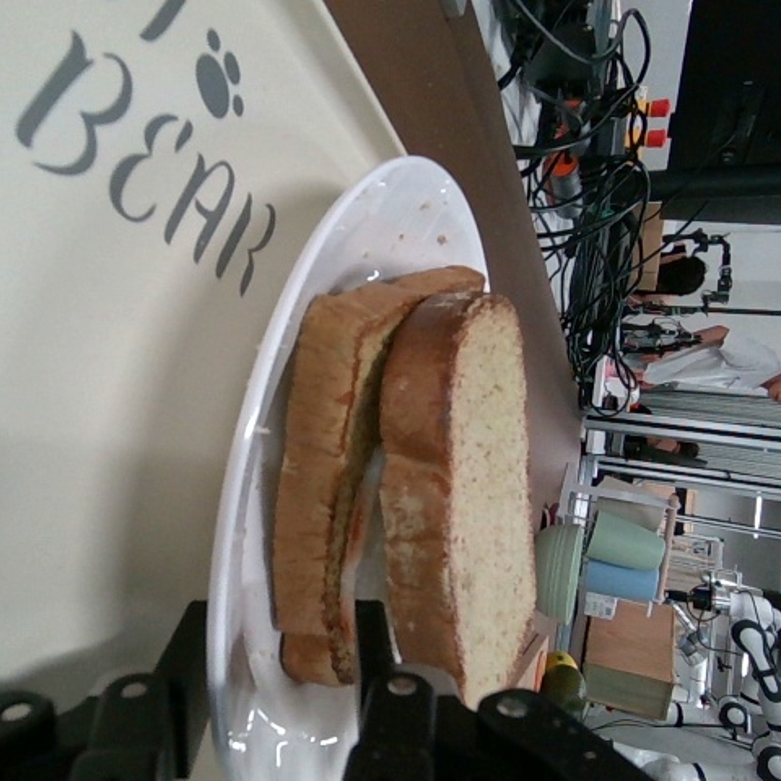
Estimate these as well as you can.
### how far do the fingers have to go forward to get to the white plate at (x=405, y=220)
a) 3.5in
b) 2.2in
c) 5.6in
b

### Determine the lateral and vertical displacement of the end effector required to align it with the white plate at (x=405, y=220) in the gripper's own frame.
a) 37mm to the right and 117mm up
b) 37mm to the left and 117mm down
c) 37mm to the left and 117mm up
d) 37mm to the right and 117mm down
a

